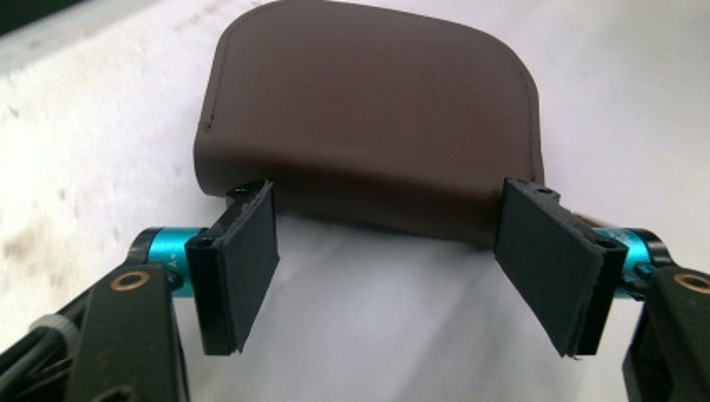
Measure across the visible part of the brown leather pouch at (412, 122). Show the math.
Real size: about 9.5 cm
Opposite edges: (209, 86), (540, 146)
Apparent size = sqrt((540 - 209)^2 + (146 - 86)^2) = 336 px
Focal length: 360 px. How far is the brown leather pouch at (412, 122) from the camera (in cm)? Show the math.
Depth = focal length * real size / apparent size = 360 * 9.5 / 336 = 10.2 cm
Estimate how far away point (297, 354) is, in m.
0.100
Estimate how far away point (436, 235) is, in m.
0.120
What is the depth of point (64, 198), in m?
0.119
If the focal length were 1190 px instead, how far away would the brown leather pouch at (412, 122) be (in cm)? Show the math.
Depth = focal length * real size / apparent size = 1190 * 9.5 / 336 = 33.6 cm
